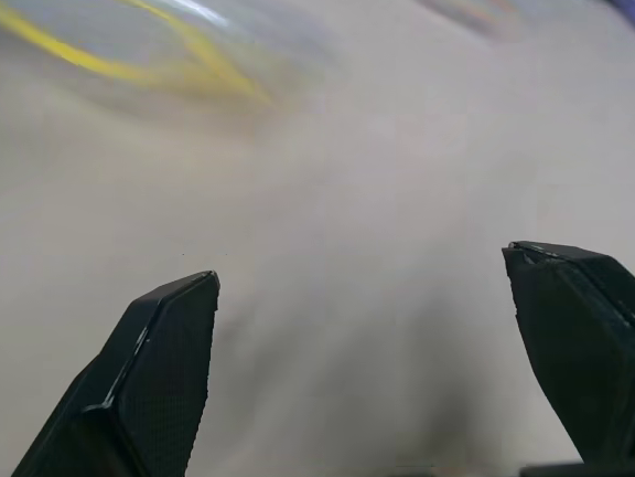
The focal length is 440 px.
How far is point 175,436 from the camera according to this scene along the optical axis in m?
0.074

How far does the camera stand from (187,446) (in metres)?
0.080

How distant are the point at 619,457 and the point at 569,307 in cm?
2.2

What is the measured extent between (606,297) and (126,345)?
2.92 inches

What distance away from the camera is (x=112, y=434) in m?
0.060

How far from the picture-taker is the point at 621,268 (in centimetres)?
7.1

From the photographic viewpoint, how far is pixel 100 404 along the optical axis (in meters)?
0.059

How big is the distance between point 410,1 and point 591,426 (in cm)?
38.1

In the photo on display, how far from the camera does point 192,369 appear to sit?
3.35 inches

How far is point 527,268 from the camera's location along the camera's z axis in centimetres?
8.9

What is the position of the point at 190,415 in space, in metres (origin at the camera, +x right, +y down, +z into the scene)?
(-0.024, 0.033, 0.081)

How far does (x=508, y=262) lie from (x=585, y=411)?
0.125 feet

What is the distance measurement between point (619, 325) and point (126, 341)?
0.074m

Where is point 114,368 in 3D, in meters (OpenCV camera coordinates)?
(-0.030, 0.019, 0.064)

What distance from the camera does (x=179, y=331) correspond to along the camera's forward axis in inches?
3.13

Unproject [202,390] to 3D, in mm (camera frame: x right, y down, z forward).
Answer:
(-23, 31, 89)

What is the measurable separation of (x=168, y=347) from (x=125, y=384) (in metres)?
0.013

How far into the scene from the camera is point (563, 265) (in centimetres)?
7.5
